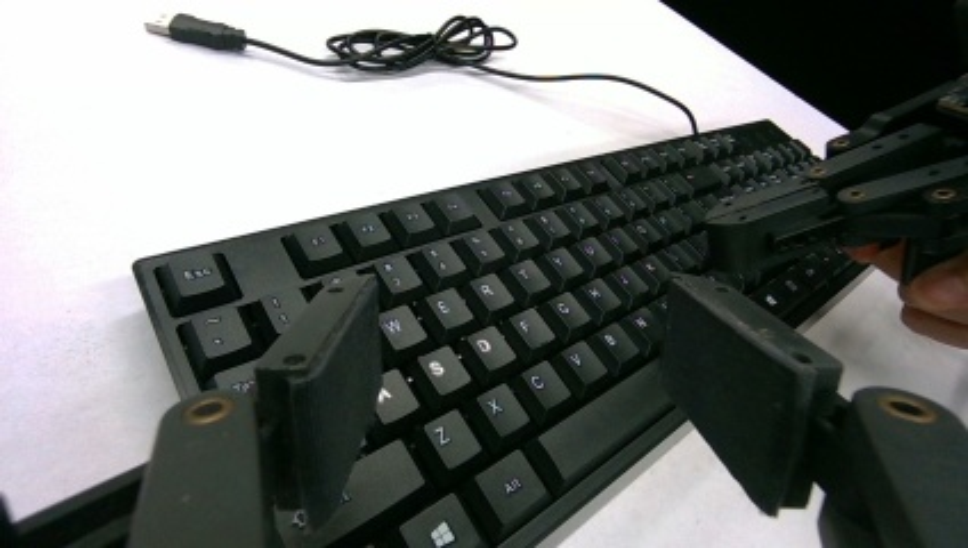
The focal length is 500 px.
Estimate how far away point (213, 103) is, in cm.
23.2
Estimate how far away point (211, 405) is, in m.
0.07
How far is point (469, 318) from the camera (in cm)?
16.9
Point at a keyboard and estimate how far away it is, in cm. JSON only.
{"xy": [521, 263], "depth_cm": 19.3}
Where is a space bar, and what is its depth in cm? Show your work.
Position in the image: (574, 448)
Opposite edges: (588, 404), (617, 448)
Size in pixels = sqrt((617 - 588)^2 + (448 - 404)^2) = 53 px
True size: about 1.6 cm
Distance from the camera = focal length * true size / size in pixels = 500 * 1.6 / 53 = 15.1 cm
